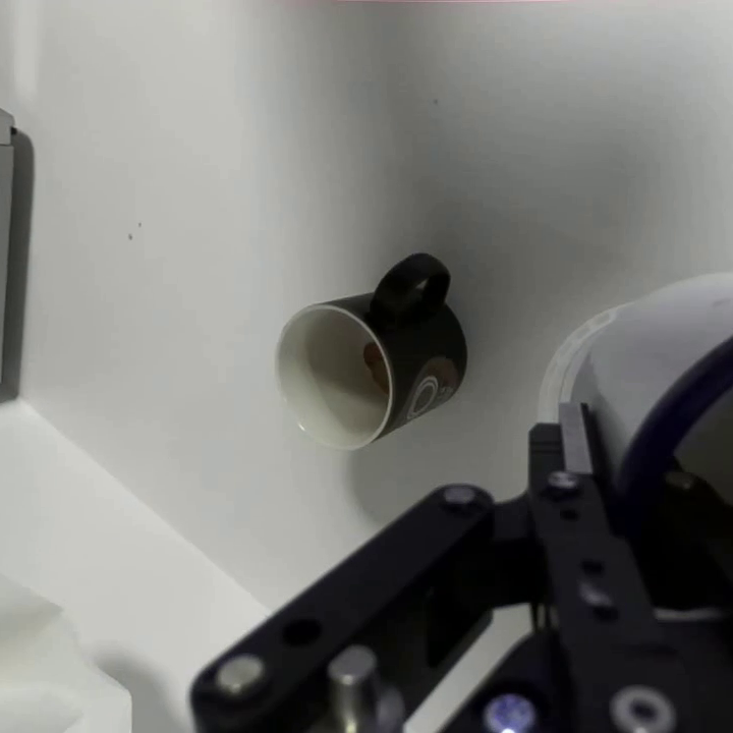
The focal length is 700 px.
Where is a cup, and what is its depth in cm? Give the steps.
Position in the image: (369, 400)
Opposite edges: (286, 400), (455, 317)
Apparent size = √((455 - 286)² + (400 - 317)²) = 188 px
Actual size ≈ 12.0 cm
Depth = focal length × actual size / apparent size = 700 × 12.0 / 188 = 44.7 cm
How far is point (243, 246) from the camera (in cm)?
54.7
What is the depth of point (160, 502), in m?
0.678
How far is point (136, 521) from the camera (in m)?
0.673
